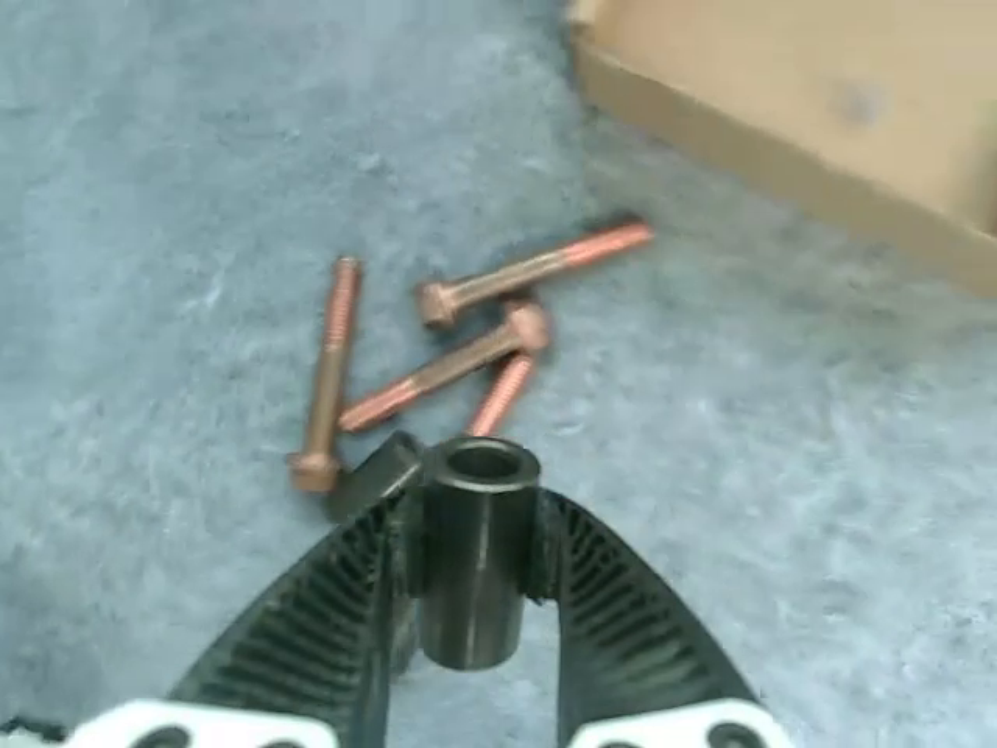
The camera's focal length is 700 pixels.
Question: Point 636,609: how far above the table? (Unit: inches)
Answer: 5.0 inches

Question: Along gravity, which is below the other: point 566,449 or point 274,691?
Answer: point 566,449

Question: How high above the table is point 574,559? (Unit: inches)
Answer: 4.6 inches

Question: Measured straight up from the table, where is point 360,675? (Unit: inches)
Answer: 5.6 inches

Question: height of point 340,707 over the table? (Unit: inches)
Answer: 5.8 inches

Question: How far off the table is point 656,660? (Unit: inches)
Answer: 5.3 inches

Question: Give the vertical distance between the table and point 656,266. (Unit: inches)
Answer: 0.0 inches

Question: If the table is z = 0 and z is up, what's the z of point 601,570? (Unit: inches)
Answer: 4.7 inches

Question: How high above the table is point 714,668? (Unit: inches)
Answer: 5.4 inches

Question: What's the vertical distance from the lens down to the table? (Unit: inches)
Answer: 8.7 inches

